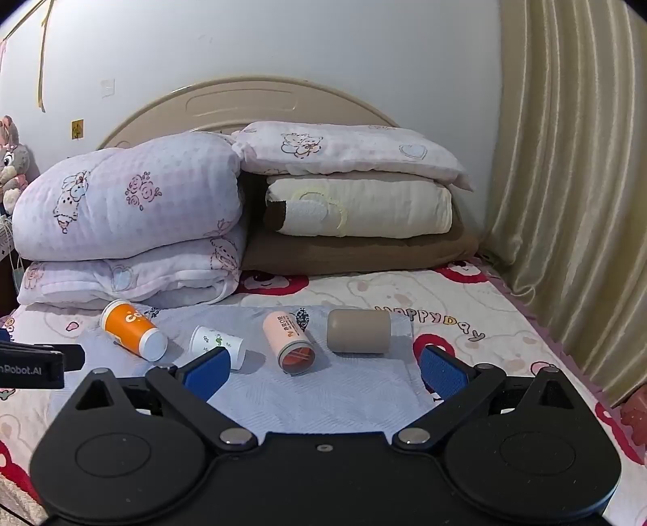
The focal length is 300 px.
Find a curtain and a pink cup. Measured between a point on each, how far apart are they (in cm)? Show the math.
Curtain: at (566, 182), depth ≈ 72.3 cm
Pink cup: at (289, 342), depth ≈ 44.7 cm
Offset across the image ≈ 95.3 cm
Depth offset = 72.3 − 44.7 = 27.6 cm
Distance = √(offset across the image² + depth offset²) = √(95.3² + 27.6²) = 99.2 cm
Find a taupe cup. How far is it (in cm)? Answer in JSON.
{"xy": [358, 331], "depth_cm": 48.2}
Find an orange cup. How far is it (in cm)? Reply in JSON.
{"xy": [132, 330], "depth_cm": 43.8}
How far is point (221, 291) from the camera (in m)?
0.627
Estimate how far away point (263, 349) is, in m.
0.513
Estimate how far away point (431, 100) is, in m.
0.981
